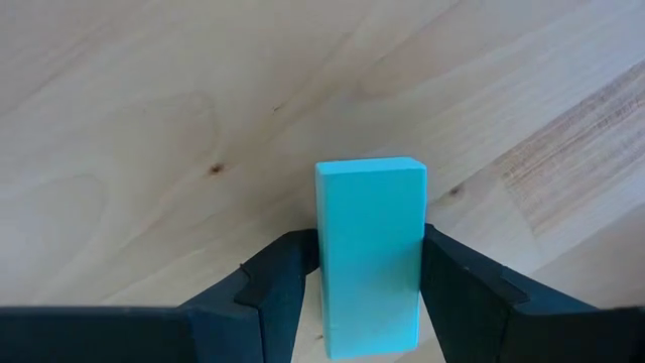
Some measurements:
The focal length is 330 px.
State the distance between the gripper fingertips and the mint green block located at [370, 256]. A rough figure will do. ~0.02 m.
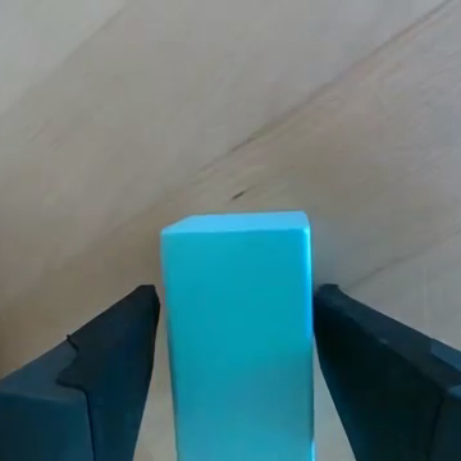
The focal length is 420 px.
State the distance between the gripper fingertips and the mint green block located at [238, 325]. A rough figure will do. ~0.02 m.
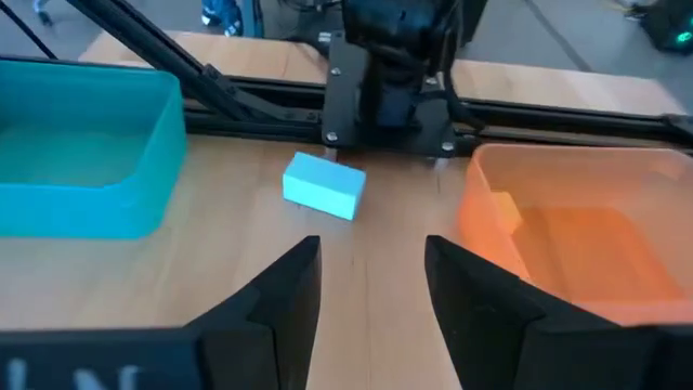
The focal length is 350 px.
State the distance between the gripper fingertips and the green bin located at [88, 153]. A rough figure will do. ~0.32 m.
